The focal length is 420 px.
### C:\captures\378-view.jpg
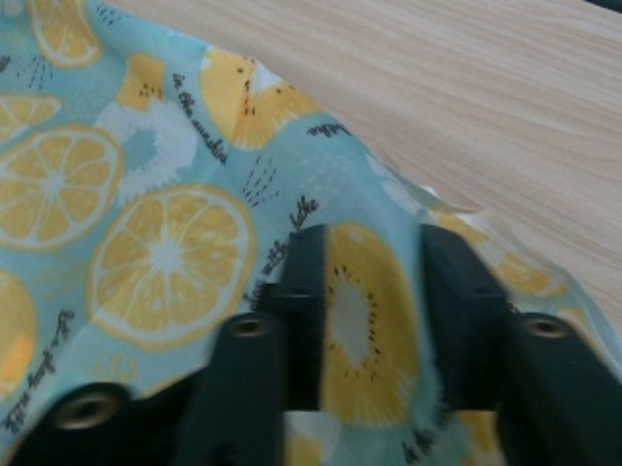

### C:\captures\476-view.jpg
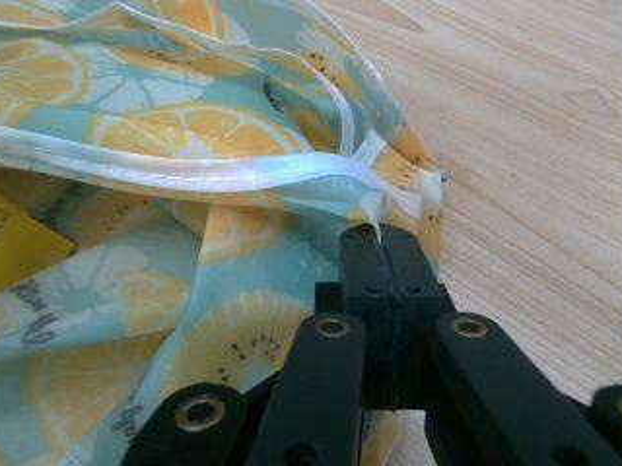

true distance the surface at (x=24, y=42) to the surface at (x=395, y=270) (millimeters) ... 155
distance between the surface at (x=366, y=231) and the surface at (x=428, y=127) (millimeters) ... 70
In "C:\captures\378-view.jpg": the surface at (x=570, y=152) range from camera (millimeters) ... 241
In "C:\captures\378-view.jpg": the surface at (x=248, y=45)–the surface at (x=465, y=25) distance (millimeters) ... 156
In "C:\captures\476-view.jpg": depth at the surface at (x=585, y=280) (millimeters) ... 131
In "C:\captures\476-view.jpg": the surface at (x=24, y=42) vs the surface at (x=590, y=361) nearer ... surface at (x=590, y=361)
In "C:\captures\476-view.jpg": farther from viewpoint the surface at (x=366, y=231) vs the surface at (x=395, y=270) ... surface at (x=366, y=231)
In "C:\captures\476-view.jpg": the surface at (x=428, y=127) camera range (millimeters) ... 157
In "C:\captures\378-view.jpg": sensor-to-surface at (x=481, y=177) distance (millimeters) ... 243
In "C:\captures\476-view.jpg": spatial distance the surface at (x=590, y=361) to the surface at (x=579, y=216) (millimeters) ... 49
